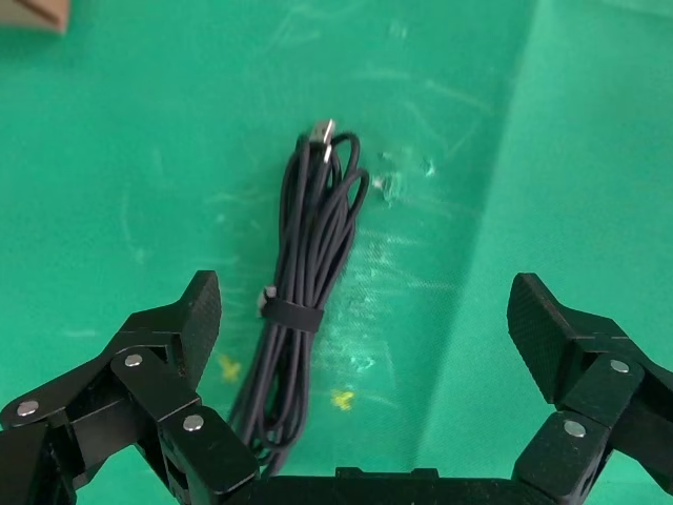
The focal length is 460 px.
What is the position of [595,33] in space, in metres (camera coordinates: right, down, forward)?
(0.125, -0.105, 0.218)

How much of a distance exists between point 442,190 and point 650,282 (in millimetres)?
114

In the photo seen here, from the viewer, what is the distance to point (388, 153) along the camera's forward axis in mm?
231

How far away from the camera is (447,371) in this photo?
0.787ft

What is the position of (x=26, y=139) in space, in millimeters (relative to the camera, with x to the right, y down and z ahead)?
(-166, -61, 245)

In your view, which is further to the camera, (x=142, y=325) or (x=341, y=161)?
(x=341, y=161)

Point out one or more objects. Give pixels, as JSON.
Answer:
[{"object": "data cable", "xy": [306, 276]}]

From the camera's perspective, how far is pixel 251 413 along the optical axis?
0.218 metres

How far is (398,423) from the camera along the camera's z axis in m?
0.245

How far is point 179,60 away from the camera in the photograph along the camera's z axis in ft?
0.770

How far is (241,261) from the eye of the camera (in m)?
0.242

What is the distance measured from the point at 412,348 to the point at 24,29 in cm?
26.3

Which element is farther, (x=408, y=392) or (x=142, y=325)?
(x=408, y=392)

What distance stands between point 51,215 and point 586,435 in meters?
0.266

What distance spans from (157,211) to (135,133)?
0.042 meters

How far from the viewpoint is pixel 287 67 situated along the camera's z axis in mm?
231

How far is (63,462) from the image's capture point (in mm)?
93
